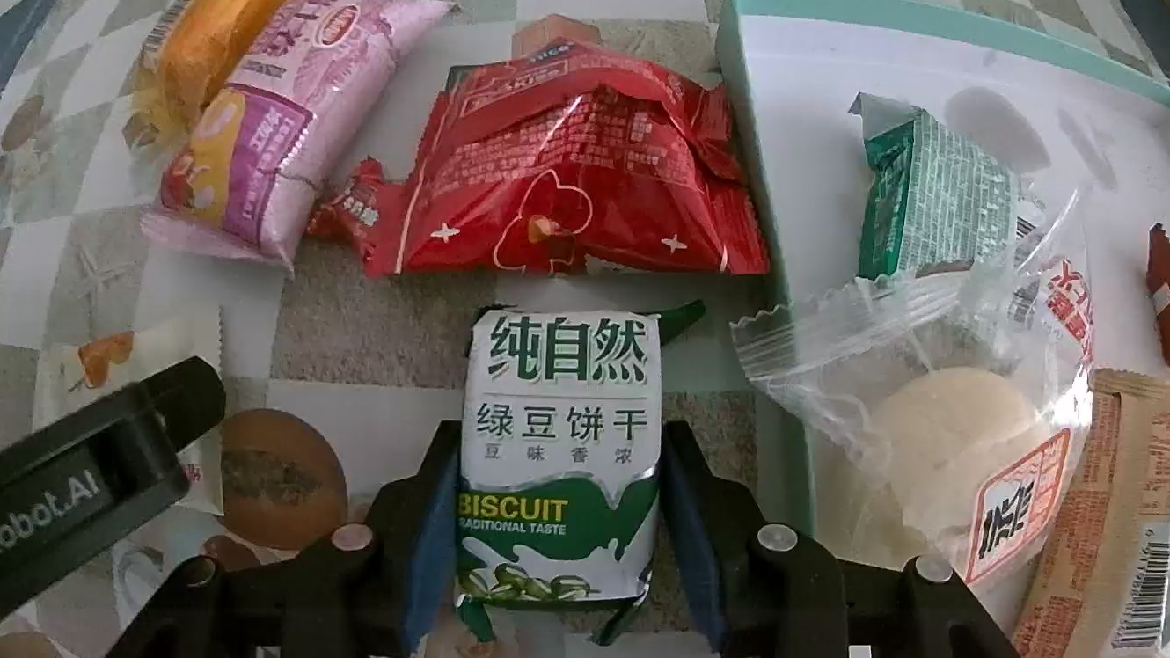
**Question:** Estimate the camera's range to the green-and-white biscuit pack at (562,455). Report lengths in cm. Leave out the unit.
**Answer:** 10.3

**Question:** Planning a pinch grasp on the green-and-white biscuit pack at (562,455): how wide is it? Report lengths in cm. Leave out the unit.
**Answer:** 4.0

